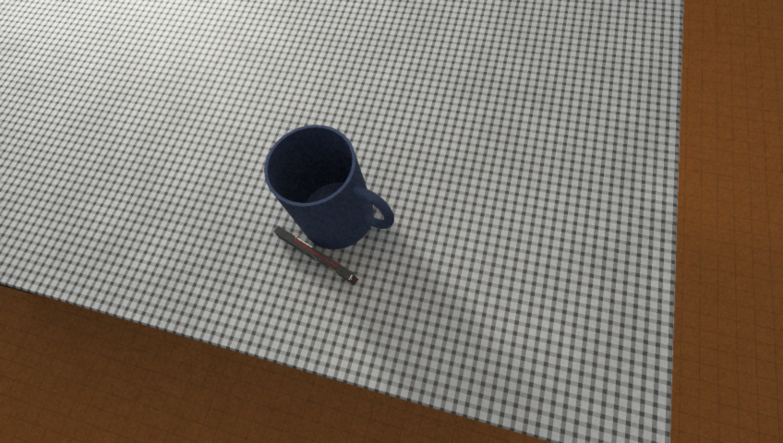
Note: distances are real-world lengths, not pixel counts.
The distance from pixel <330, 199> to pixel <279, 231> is 12.2 cm.
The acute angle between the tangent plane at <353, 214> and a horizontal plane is 90°.
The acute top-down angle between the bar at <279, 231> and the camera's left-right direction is 33°.
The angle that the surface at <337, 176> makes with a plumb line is 0°.
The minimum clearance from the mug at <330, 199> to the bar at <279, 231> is 0.7 cm.
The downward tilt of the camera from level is 66°.
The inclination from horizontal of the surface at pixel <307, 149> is 90°.
